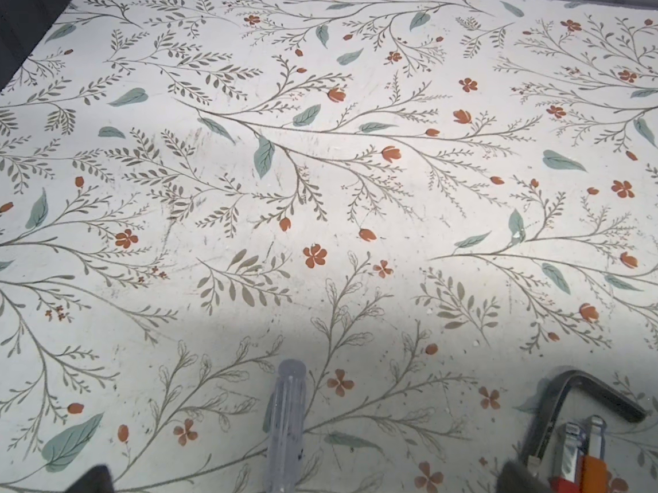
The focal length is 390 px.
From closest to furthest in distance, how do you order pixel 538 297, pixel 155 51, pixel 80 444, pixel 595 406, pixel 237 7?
pixel 80 444 → pixel 595 406 → pixel 538 297 → pixel 155 51 → pixel 237 7

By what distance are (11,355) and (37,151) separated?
154 millimetres

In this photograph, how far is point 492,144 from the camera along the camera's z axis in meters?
0.319

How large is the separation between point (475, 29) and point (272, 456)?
40.0 cm

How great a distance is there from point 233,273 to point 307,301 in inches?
2.01

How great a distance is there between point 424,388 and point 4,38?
1.561 feet

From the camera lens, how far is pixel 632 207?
0.296 meters

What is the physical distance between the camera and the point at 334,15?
39.8 centimetres

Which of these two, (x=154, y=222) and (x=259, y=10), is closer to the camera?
(x=154, y=222)

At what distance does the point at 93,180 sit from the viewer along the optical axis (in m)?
0.277

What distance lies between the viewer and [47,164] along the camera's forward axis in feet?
0.924

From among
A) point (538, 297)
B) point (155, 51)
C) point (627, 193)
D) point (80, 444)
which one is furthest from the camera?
point (155, 51)

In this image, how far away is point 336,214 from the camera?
0.276m

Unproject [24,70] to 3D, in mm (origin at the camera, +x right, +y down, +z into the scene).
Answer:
(-270, -145, 331)

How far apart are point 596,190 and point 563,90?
0.103 meters

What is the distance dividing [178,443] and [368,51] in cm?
33.9

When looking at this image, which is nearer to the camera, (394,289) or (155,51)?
(394,289)

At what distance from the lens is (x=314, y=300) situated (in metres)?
0.242

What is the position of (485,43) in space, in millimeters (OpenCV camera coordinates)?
(146, -179, 387)

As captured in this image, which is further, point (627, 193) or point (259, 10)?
point (259, 10)

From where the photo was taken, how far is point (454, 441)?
20.7 centimetres

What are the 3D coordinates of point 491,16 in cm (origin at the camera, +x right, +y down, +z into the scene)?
(16.1, -21.3, 40.9)

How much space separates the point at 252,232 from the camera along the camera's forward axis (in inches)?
10.38
